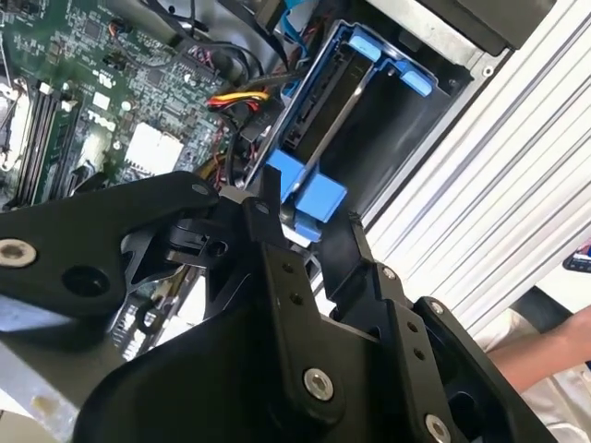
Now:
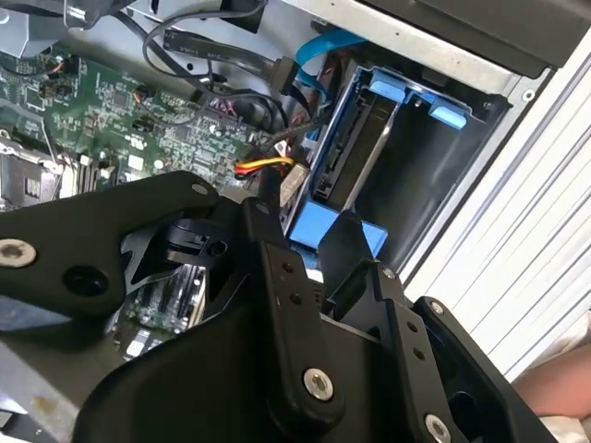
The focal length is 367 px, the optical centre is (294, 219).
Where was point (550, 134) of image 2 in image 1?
[502, 134]
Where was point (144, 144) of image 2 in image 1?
[113, 83]
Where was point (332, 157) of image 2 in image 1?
[305, 108]
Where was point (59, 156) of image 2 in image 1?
[16, 80]
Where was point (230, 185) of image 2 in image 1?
[197, 138]
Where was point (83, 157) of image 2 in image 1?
[43, 85]
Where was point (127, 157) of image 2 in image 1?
[93, 94]
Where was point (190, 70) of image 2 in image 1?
[172, 12]
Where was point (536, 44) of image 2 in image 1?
[501, 24]
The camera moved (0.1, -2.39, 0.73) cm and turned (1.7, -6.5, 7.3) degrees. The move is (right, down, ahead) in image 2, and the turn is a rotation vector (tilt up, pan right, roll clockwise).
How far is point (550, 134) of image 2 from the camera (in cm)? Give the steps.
Same point in image 1: (502, 134)
Lens distortion: small
Without the rotation = (502, 134) rotated by (-1.7, 6.5, -7.3) degrees = (546, 109)
Disparity in y = 109 − 134 = -25 px
Pixels from centre = 109 − 219 = -110 px
Depth = (focal length × move down − pixels from centre × move ahead) / disparity = (367 × (-2.39) − (-110) × 0.73) / (-25) = (-877.13 − (-80.3)) / (-25) = -796.83 / (-25) = 31.9 cm
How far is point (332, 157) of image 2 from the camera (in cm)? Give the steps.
Same point in image 1: (305, 108)
Lens distortion: small
Without the rotation = (305, 108) rotated by (-1.7, 6.5, -7.3) degrees = (333, 116)
Disparity in y = 116 − 157 = -41 px
Pixels from centre = 116 − 219 = -103 px
Depth = (focal length × move down − pixels from centre × move ahead) / disparity = (367 × (-2.39) − (-103) × 0.73) / (-41) = (-877.13 − (-75.19)) / (-41) = -801.94 / (-41) = 19.6 cm
